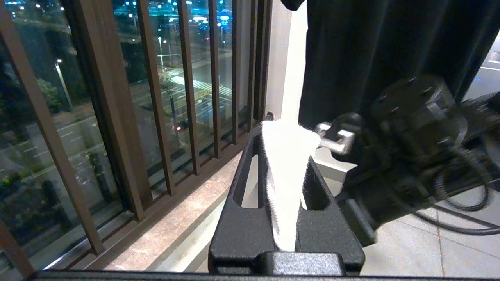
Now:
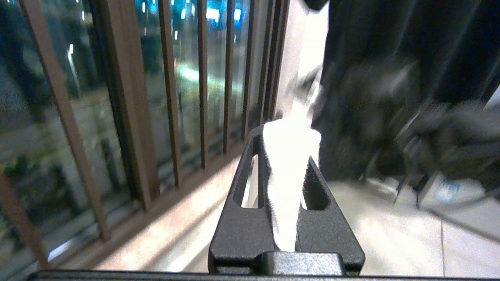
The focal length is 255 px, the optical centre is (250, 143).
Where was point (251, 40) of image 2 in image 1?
[236, 43]
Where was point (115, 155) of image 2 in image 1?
[104, 167]
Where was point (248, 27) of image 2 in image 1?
[231, 29]
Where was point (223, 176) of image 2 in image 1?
[216, 180]
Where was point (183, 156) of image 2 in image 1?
[173, 163]
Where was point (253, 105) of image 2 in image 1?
[243, 107]
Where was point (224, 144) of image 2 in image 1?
[215, 148]
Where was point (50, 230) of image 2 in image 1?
[40, 247]
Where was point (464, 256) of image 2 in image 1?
[460, 245]
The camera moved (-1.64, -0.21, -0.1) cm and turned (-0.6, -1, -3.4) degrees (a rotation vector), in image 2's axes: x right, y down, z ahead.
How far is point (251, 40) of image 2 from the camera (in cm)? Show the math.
Same point in image 1: (236, 43)
Lens distortion: small
With the camera's turn undone = (236, 43) rotated by (0.6, 1, 3.4) degrees = (246, 39)
Parallax in x = 246 − 251 = -5 px, too small to triangulate
Depth ≈ 98.1 cm
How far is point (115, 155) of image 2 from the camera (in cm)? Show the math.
Same point in image 1: (104, 167)
Lens distortion: small
With the camera's turn undone = (104, 167) rotated by (0.6, 1, 3.4) degrees = (109, 156)
Parallax in x = 109 − 115 = -6 px, too small to triangulate
Depth ≈ 64.8 cm
